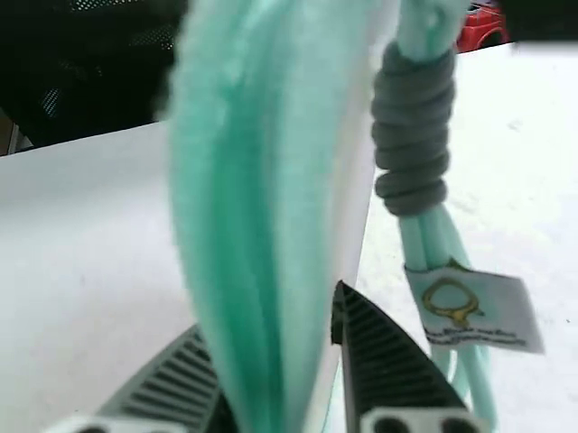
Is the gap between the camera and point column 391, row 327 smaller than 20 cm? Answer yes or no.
Yes
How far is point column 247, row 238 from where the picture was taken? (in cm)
9.4 cm
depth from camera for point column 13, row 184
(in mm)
410 mm
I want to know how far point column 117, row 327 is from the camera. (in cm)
27.4 cm
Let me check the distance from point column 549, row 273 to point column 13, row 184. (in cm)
47.6 cm
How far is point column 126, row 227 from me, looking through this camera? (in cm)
34.6 cm
